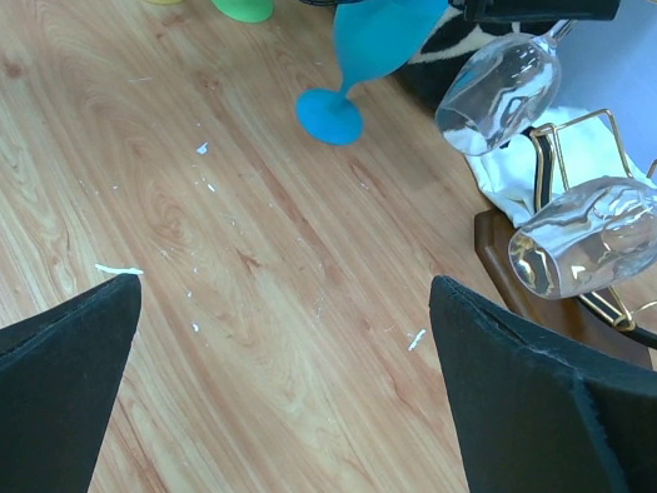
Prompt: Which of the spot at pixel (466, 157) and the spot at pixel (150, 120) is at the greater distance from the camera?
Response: the spot at pixel (466, 157)

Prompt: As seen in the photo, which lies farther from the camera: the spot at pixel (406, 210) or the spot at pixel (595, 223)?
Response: the spot at pixel (406, 210)

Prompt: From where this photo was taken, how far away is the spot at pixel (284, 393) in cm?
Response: about 36.2 centimeters

